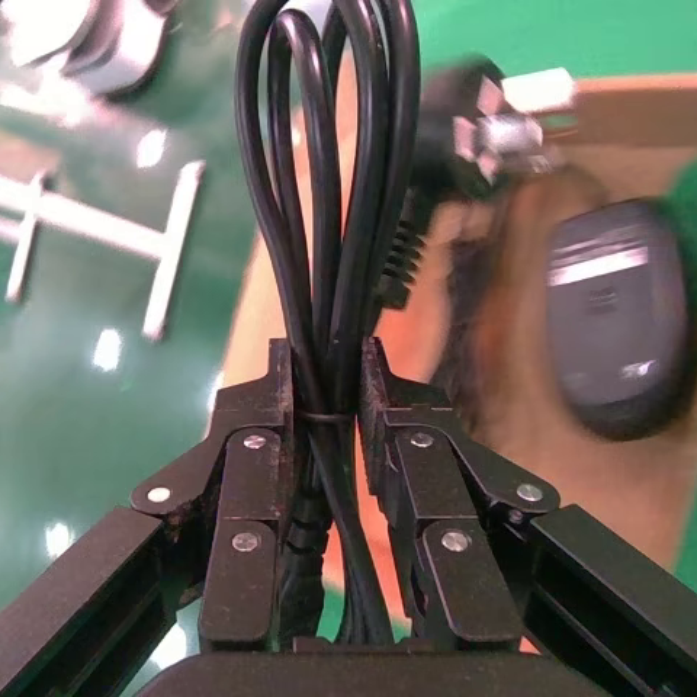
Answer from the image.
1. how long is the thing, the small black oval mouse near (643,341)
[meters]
Looks like 0.093 m.
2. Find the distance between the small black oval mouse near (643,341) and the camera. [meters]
Its depth is about 0.230 m.
